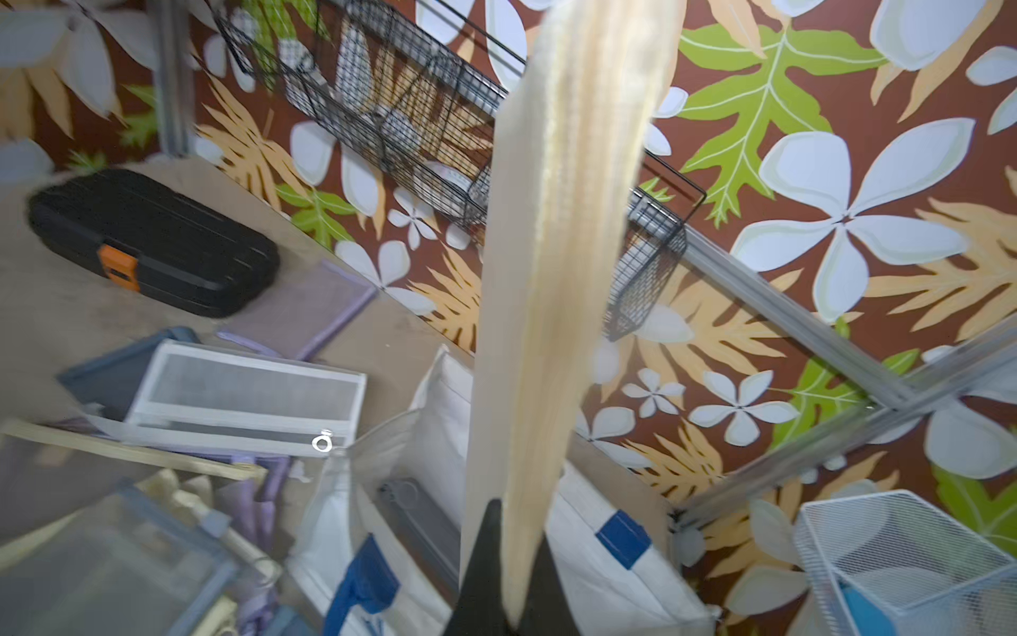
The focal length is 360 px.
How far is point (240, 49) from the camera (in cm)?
57.2
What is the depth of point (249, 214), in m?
0.659
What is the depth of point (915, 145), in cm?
36.7
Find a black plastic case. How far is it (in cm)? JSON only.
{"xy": [111, 219], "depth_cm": 44.9}
